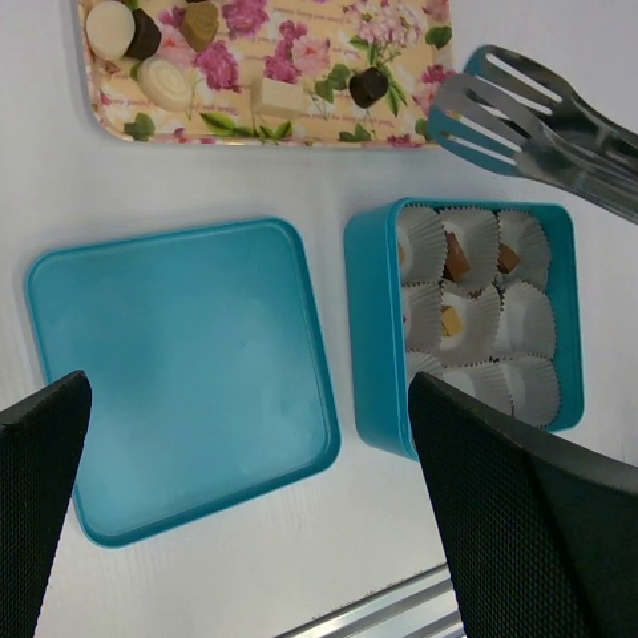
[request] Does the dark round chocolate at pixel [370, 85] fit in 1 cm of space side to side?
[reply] no
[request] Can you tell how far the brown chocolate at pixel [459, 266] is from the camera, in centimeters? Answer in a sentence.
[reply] The brown chocolate at pixel [459, 266] is at a depth of 42.5 cm.
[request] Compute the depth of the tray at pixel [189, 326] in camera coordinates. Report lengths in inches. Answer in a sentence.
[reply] The estimated depth of the tray at pixel [189, 326] from the camera is 13.7 in.
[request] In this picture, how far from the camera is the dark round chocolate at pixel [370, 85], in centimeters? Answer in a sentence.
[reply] From where the picture was taken, the dark round chocolate at pixel [370, 85] is about 39.2 cm away.
